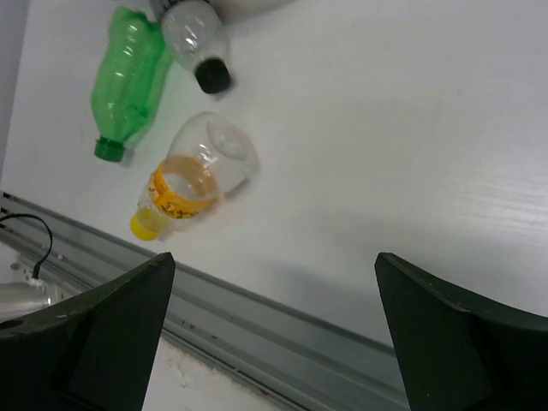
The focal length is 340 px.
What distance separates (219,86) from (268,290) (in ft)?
0.623

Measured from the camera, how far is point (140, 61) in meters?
0.352

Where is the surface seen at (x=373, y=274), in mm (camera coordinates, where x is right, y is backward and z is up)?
(68, -238, -47)

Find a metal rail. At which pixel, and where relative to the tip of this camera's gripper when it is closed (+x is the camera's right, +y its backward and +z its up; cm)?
(257,317), offset (-1.6, -14.1, -7.1)

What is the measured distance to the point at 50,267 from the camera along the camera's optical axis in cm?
48.3

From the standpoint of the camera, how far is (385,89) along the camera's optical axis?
24.3 cm

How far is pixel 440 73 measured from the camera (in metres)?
0.223

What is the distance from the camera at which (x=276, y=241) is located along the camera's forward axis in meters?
0.283

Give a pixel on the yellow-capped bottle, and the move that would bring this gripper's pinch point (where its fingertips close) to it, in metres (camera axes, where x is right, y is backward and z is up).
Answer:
(193,180), offset (-0.069, -0.133, 0.046)

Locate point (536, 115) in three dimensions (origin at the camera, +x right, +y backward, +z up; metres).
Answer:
(0.150, -0.194, 0.054)

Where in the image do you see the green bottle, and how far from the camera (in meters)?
[128, 77], 0.353 meters

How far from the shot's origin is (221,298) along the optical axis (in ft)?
1.027

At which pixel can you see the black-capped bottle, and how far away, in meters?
(195,38), 0.300 meters

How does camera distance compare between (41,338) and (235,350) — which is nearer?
(41,338)

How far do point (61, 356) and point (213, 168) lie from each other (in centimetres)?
21.3

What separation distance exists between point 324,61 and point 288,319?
21.1 cm

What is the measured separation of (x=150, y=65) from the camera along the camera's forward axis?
35.8 centimetres

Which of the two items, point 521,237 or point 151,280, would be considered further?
point 521,237

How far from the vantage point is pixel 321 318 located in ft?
0.842

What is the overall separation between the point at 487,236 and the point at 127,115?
13.95 inches
